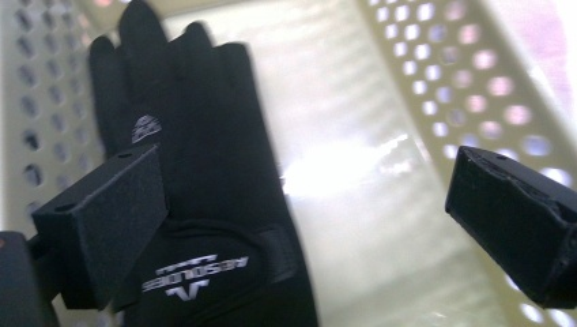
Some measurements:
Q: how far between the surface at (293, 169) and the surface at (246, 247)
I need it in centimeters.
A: 6.3 centimeters
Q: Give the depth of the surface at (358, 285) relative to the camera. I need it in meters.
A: 0.165 meters
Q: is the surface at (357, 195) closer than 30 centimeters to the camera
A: yep
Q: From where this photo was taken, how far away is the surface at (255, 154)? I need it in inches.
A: 6.1 inches
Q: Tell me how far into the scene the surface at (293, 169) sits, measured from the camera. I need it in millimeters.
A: 182 millimeters
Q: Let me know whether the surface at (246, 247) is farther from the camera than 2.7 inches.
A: yep
